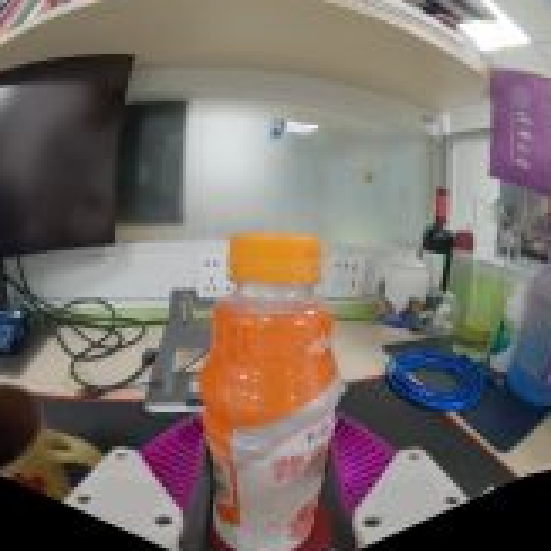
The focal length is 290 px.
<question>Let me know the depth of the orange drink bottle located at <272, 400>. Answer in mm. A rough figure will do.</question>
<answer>87 millimetres.</answer>
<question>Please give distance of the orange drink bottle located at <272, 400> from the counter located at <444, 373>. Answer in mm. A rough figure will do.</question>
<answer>395 millimetres.</answer>
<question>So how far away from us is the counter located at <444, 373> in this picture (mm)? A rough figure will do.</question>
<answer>371 millimetres.</answer>
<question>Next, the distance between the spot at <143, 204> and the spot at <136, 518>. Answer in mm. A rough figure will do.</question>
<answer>499 millimetres.</answer>
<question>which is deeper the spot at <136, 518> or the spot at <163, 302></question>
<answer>The spot at <163, 302>.</answer>
